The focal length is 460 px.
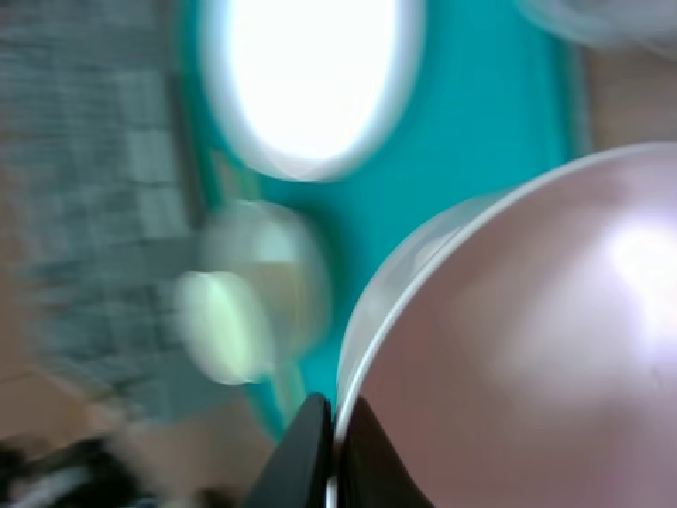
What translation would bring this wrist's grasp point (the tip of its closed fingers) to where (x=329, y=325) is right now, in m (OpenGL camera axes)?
(-0.006, -0.018, -0.246)

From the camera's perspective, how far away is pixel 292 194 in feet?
1.142

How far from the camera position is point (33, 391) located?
32.91 inches

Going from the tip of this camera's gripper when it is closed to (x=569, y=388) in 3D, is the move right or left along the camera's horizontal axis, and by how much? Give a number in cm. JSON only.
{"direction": "right", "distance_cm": 5.9}

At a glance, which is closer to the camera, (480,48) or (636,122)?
(636,122)

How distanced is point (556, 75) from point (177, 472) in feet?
2.107

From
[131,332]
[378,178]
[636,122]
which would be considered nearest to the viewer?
[636,122]

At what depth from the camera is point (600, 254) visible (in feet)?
0.354

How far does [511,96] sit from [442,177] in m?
0.055

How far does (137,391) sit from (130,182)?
0.181m

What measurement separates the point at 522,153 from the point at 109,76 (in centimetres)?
34.5

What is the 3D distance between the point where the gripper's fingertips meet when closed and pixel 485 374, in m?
0.044

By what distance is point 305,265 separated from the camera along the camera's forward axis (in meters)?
0.319

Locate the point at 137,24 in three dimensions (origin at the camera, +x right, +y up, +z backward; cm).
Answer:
(-17.8, 20.3, -40.1)

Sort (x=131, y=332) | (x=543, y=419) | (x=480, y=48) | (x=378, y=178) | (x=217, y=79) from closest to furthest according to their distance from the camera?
1. (x=543, y=419)
2. (x=480, y=48)
3. (x=378, y=178)
4. (x=217, y=79)
5. (x=131, y=332)

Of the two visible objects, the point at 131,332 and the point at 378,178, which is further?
the point at 131,332

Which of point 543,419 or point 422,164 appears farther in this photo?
point 422,164

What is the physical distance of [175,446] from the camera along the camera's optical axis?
0.605 m

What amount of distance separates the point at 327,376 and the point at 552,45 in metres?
0.265

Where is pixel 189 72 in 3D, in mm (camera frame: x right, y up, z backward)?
(-134, 163, -408)

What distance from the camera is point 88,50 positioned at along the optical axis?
1.245 ft

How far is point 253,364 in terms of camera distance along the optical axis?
0.282 m

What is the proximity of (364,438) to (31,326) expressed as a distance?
926 millimetres

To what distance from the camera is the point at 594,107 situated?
0.203m

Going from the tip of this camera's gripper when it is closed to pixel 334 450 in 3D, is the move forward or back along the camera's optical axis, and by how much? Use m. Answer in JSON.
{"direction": "back", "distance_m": 0.018}

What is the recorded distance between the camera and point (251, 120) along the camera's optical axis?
345mm

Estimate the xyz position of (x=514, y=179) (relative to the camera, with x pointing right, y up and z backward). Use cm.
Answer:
(8.8, 3.7, -23.0)
